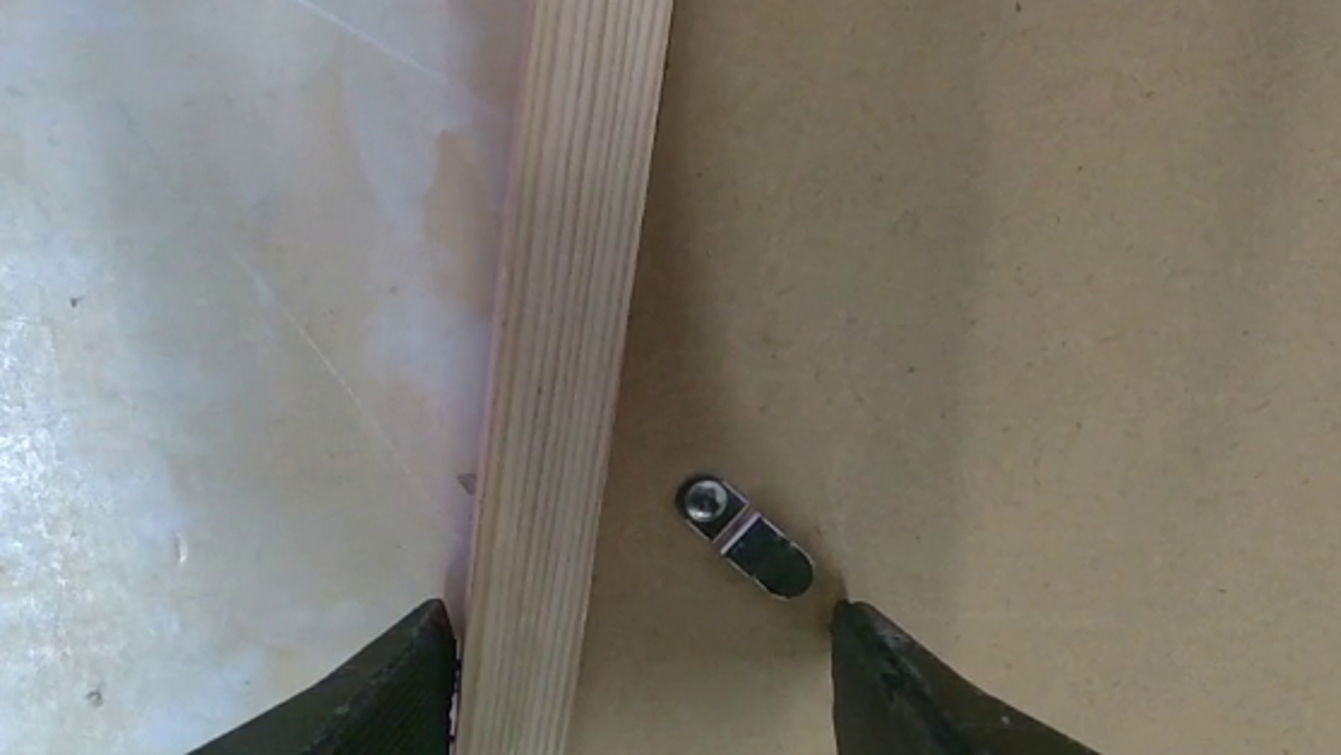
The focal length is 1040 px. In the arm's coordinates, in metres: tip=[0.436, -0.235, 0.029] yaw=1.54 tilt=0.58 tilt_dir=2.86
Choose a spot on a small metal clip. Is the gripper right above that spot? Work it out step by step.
Small metal clip: at (714, 508)
Where the gripper would land: (640, 620)
Gap right in the picture: about 0.010 m
Gap up in the picture: about 0.017 m
Picture right, in the arm's axes = (cos(yaw), sin(yaw)) = (cos(1.54), sin(1.54)) = (0.031, 1.000)
Picture up, in the arm's axes = (-sin(yaw), cos(yaw)) = (-1.000, 0.031)
Move = gap right * picture right + gap up * picture up = 0.010 * (0.031, 1.000) + 0.017 * (-1.000, 0.031) = (-0.017, 0.011) m
Goal = tip + move = (0.436, -0.235) + (-0.017, 0.011) = (0.419, -0.224) m
Length of the move = sqrt((-0.017)^2 + 0.011^2) = 0.02025 m
Lined up (within 0.02 m)? 0.02025 >= 0.02, so no
